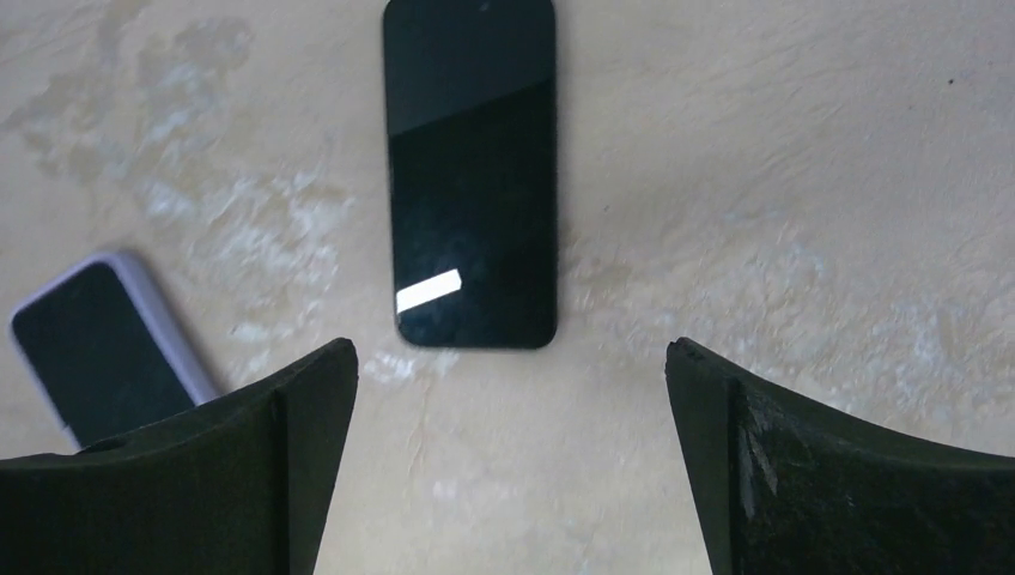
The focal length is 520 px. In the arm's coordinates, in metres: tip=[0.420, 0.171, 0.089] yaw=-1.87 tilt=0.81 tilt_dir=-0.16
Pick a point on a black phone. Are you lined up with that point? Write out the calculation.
Black phone: pixel (470, 48)
Going straight down, the gripper lands at: (539, 316)
Error right in the image: about -0.026 m
Error up in the image: about 0.109 m
Image right, in the arm's axes = (cos(yaw), sin(yaw)) = (cos(-1.87), sin(-1.87)) = (-0.295, -0.956)
Image up, in the arm's axes = (-sin(yaw), cos(yaw)) = (0.956, -0.295)
Move = error right * image right + error up * image up = -0.026 * (-0.295, -0.956) + 0.109 * (0.956, -0.295) = (0.112, -0.007) m
Goal = tip + move = (0.420, 0.171) + (0.112, -0.007) = (0.532, 0.164) m
Length of the move = sqrt(0.112^2 + (-0.007)^2) = 0.112 m
Lined up (within 0.02 m)? 0.112 >= 0.02, so no
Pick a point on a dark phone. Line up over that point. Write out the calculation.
Dark phone: pixel (107, 376)
Going straight down, the gripper lands at: (539, 316)
Error right in the image: about -0.204 m
Error up in the image: about -0.031 m
Image right, in the arm's axes = (cos(yaw), sin(yaw)) = (cos(-1.87), sin(-1.87)) = (-0.295, -0.956)
Image up, in the arm's axes = (-sin(yaw), cos(yaw)) = (0.956, -0.295)
Move = error right * image right + error up * image up = -0.204 * (-0.295, -0.956) + (-0.031) * (0.956, -0.295) = (0.031, 0.204) m
Goal = tip + move = (0.420, 0.171) + (0.031, 0.204) = (0.451, 0.375) m
Length of the move = sqrt(0.031^2 + 0.204^2) = 0.206 m
Lined up to begin with (within 0.02 m)? 0.206 >= 0.02, so no
